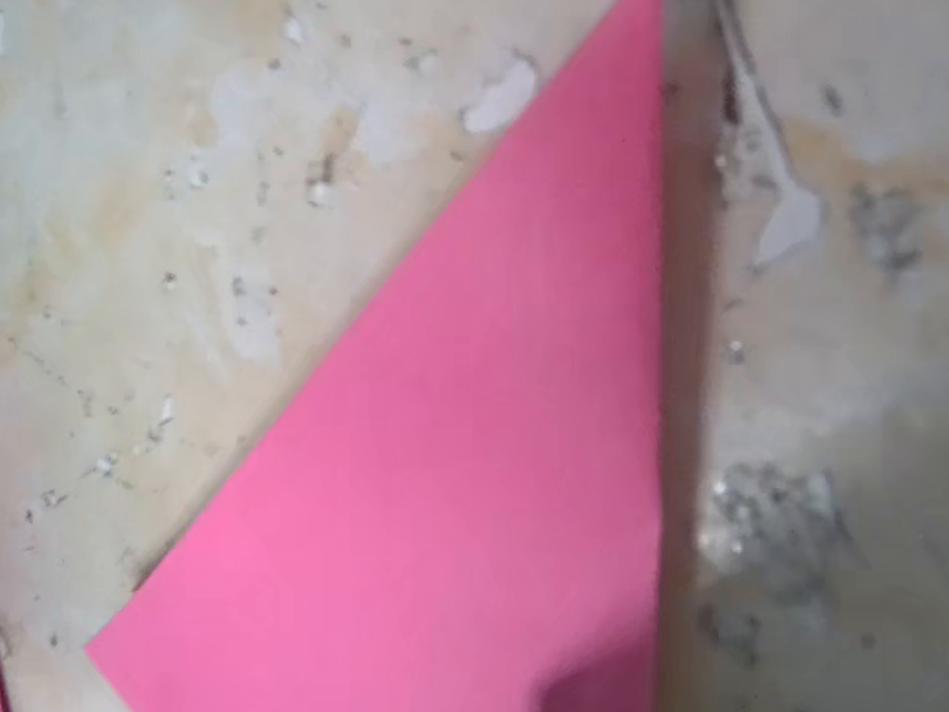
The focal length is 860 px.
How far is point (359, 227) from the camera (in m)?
0.110
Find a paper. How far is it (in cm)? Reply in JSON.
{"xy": [391, 619], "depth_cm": 10.7}
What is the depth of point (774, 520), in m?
0.083
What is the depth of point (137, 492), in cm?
15.6
